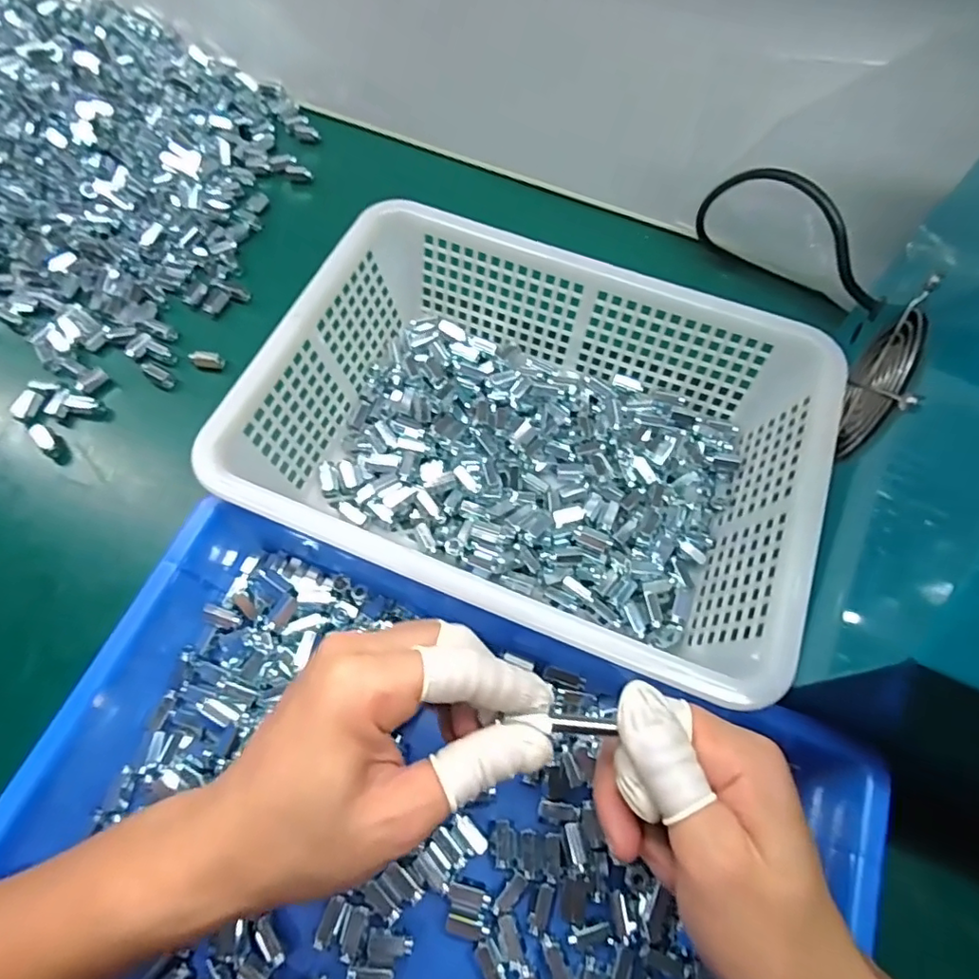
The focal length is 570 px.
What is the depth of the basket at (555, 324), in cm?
35.6
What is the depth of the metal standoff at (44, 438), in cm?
38.7
